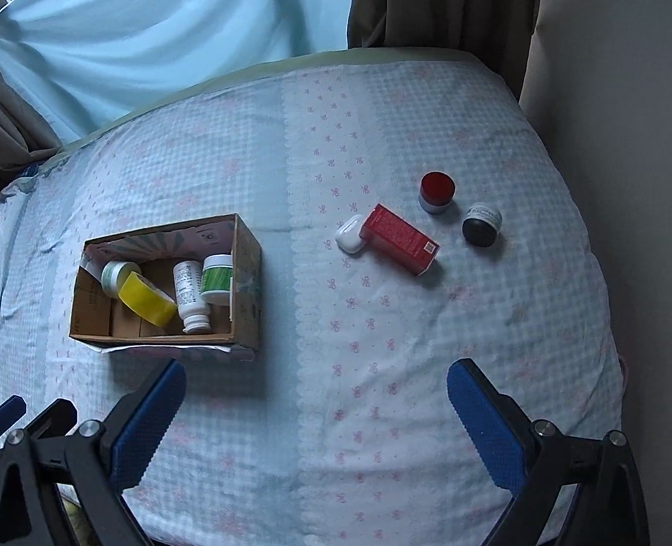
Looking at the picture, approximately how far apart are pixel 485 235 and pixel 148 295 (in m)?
0.481

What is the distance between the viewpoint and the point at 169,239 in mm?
412

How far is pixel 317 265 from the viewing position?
451mm

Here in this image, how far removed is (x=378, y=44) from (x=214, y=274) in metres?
0.715

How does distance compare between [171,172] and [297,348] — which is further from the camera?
[171,172]

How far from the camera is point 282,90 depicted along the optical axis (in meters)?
0.587

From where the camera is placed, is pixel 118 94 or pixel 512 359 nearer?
pixel 512 359

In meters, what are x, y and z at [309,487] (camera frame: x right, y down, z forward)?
(-0.030, 0.284, 0.334)

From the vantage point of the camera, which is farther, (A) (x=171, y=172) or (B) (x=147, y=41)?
(B) (x=147, y=41)

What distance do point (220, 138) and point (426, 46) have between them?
595 mm

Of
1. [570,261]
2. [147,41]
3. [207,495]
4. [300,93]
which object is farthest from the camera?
[147,41]

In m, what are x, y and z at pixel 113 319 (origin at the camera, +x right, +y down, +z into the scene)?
(-0.406, 0.085, 0.451)

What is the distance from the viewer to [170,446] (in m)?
0.368

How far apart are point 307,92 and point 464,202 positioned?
0.399 metres

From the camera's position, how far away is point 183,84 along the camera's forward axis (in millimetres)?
836

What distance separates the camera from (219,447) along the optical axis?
0.365 metres

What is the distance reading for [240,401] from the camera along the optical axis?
0.391 metres

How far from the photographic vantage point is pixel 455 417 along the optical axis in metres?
0.346

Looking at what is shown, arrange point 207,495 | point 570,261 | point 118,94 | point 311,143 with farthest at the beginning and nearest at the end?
point 118,94 → point 311,143 → point 570,261 → point 207,495

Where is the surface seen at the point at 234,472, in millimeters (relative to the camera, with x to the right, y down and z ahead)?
(-137, 281, 348)

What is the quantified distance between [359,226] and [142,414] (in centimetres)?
39.6

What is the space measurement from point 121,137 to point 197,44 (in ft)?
1.303

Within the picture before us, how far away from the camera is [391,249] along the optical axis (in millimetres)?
408
